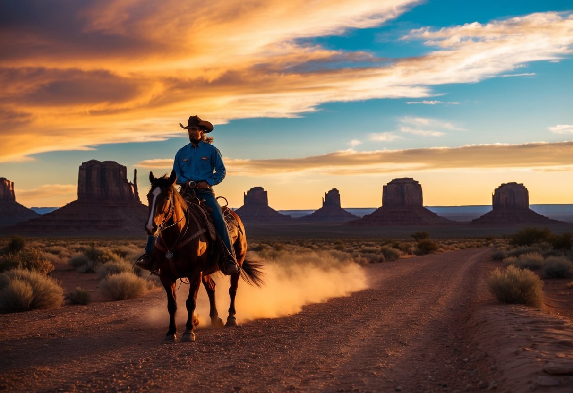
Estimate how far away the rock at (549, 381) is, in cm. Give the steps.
Endpoints: (535, 381), (560, 382)
Real span ≈ 25.1 cm
Apparent span = sqrt((560 - 535)^2 + (382 - 381)^2) = 25 px
Focal length ≈ 500 px
Depth = focal length * real span / apparent span = 500 * 25.1 / 25 = 502.0 cm
